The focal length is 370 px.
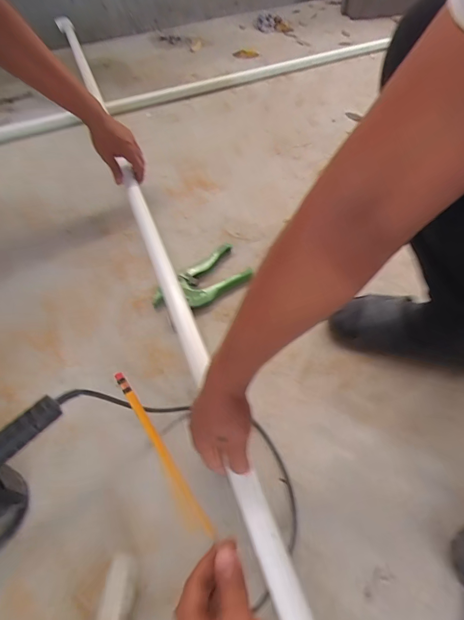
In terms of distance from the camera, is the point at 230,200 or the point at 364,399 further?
the point at 230,200

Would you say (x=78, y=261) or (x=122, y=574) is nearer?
(x=122, y=574)

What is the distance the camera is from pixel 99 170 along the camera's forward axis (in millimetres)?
1006

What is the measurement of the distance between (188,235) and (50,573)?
62.6 centimetres

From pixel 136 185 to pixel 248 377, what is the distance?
60.3 centimetres

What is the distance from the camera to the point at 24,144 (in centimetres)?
106.7

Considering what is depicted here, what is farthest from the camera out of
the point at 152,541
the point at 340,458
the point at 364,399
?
the point at 364,399

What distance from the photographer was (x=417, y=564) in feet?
1.447

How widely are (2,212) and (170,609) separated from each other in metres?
0.833

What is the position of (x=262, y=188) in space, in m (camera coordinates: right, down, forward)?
(0.081, -0.318, 0.971)

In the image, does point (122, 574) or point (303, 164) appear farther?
point (303, 164)

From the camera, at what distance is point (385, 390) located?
0.590m

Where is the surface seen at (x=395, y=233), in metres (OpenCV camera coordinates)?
(0.129, -0.060, 0.291)

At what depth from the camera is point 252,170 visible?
1007mm

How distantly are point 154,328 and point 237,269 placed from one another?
0.217 meters

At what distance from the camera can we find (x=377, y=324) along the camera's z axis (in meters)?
0.614

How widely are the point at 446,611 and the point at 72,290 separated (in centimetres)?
72.6

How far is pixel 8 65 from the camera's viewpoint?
0.667 metres

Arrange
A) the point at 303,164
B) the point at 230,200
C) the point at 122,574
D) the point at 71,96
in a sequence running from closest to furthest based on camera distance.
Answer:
the point at 122,574 → the point at 71,96 → the point at 230,200 → the point at 303,164

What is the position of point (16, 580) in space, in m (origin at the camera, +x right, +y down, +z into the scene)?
(-0.252, 0.317, 0.433)

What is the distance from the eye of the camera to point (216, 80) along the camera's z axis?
130.2 cm

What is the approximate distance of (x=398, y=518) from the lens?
474 millimetres

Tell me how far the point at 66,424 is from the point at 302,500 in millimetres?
355
